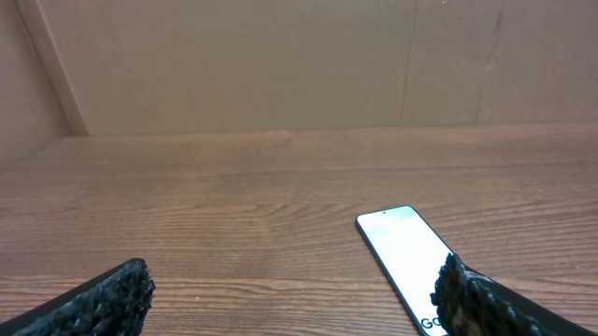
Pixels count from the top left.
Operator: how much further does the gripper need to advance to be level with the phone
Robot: 0.170 m
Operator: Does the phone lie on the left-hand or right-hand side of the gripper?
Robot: right
